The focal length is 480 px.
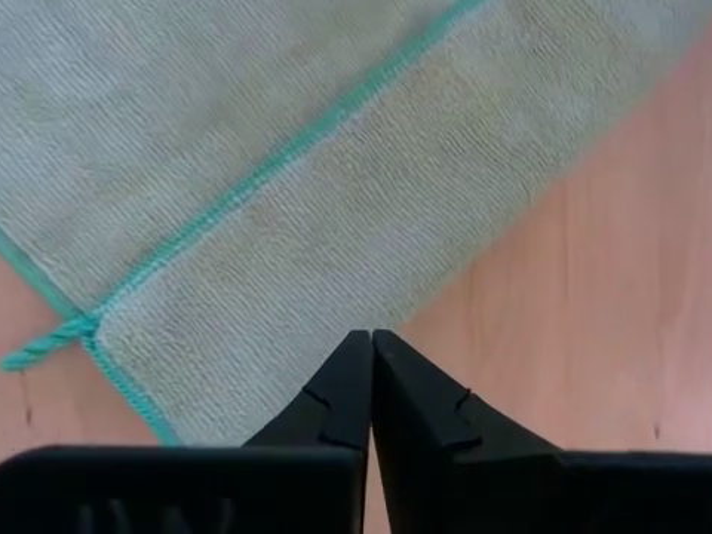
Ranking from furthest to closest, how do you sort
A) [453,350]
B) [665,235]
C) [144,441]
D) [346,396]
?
[665,235]
[453,350]
[144,441]
[346,396]

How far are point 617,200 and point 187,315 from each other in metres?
0.183

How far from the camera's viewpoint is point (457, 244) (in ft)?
0.630

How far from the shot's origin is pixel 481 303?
196 mm

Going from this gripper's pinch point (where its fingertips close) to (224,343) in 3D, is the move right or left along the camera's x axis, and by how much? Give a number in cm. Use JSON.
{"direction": "left", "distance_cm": 5.1}

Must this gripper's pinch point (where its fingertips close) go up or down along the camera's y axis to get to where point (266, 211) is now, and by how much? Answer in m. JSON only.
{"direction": "up", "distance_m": 0.040}

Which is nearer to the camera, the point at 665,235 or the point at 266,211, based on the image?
the point at 266,211

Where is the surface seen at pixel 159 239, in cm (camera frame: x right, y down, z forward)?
(-6.8, -1.0, 16.3)

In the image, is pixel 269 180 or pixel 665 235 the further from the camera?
pixel 665 235

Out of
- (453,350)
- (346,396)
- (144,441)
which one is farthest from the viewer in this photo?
(453,350)

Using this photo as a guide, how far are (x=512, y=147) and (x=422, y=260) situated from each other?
0.195ft

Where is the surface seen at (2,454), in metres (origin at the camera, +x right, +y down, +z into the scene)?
(-0.118, 0.063, 0.152)

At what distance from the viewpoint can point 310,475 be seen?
1.34 inches

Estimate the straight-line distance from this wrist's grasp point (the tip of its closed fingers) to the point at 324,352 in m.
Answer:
0.072

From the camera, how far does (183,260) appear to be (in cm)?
16.5

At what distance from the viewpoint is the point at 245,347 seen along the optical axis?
0.563 ft

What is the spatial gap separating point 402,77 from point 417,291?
82 mm

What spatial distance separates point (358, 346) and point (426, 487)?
0.107 feet

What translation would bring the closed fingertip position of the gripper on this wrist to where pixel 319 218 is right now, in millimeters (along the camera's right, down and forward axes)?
(-17, -38, 68)

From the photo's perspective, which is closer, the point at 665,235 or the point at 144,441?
the point at 144,441

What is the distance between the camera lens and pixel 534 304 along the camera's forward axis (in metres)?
0.202

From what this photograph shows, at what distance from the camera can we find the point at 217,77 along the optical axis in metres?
0.166

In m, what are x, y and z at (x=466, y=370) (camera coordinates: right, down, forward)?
(0.044, 0.041, 0.195)

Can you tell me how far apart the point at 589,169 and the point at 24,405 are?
23.3 centimetres

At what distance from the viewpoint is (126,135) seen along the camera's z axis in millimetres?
159

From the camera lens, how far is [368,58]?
180mm

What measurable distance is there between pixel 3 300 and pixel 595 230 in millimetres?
227
